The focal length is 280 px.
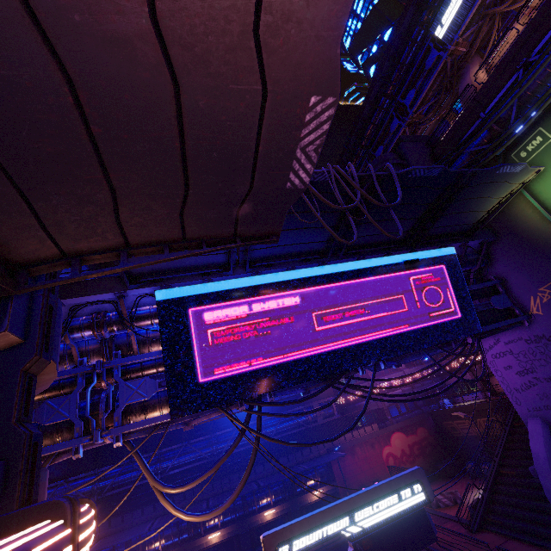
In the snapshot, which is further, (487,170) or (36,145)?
(487,170)

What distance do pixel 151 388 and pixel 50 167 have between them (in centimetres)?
845

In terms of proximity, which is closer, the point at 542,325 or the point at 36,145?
the point at 36,145

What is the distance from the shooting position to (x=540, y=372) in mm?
14414

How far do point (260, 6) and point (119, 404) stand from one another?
1058cm

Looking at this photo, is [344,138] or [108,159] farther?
[344,138]

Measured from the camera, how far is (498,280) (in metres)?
15.3

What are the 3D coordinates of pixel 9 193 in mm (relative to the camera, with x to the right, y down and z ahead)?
(-2926, -903, 3025)

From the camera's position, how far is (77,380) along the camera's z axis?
9.16m

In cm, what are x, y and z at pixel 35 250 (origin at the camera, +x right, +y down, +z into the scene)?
(-329, -35, 378)

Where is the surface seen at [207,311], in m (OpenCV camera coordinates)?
(-2.51, 1.31, 10.09)

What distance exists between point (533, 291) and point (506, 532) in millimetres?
15364

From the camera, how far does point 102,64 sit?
237 centimetres

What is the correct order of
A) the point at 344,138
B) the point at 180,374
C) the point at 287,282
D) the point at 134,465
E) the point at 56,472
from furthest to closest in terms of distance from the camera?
the point at 344,138 → the point at 56,472 → the point at 134,465 → the point at 287,282 → the point at 180,374

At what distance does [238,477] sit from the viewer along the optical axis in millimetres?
26906

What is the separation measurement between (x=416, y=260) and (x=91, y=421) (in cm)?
1429

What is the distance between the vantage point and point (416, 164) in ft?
68.0

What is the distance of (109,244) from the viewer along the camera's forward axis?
417 centimetres

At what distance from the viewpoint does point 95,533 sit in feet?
15.2

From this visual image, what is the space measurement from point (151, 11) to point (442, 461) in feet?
131

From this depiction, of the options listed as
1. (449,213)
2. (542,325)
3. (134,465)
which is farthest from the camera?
(134,465)

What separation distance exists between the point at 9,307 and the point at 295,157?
4.44 m

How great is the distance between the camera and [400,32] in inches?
1334
